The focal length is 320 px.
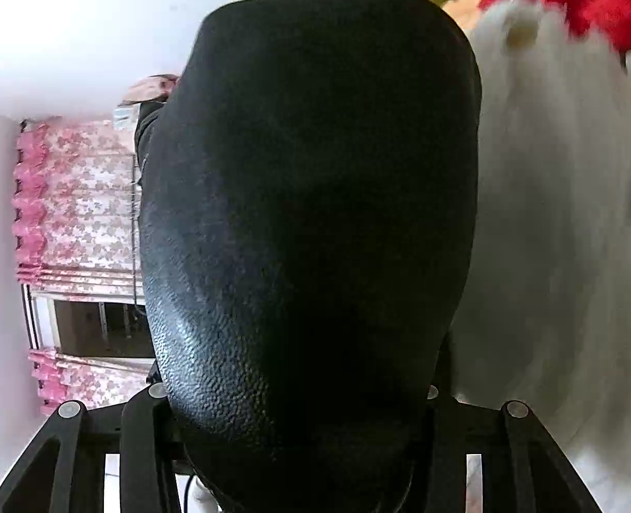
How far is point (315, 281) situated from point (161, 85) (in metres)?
1.671

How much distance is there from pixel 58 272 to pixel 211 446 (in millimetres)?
2755

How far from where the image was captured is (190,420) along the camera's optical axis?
67 mm

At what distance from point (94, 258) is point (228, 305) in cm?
253.5

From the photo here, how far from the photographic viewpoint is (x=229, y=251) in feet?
0.205

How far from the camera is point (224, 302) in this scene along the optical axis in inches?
2.47

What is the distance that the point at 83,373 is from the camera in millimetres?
2245

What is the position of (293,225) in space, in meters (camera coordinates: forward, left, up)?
(0.060, 0.004, 0.006)

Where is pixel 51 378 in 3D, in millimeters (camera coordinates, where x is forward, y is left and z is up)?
(2178, 2492, -1216)

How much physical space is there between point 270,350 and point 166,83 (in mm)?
1671

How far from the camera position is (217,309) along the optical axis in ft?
0.207

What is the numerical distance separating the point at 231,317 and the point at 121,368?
2.943 meters

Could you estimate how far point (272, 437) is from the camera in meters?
0.062

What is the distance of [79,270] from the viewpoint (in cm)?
200.3

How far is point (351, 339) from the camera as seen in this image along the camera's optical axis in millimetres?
64

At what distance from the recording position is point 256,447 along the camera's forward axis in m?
0.062

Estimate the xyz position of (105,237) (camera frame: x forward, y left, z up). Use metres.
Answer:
(1.995, 1.520, 0.132)
